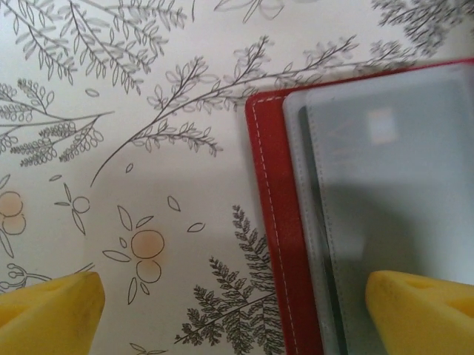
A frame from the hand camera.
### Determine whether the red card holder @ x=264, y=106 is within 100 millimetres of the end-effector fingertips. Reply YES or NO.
YES

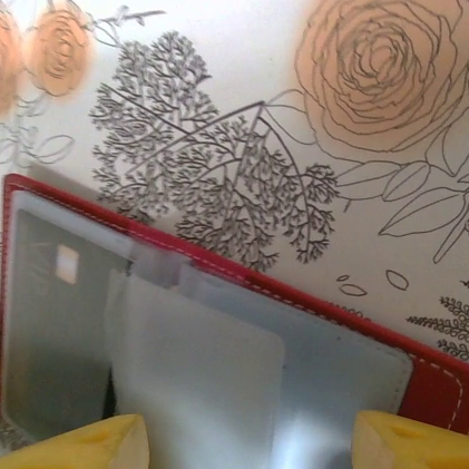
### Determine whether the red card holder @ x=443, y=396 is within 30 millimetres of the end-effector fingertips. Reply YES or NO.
NO

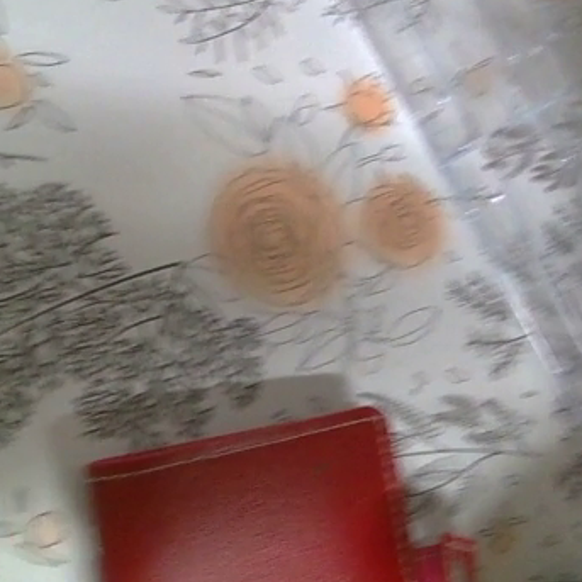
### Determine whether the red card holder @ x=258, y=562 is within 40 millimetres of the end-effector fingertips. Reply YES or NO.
NO

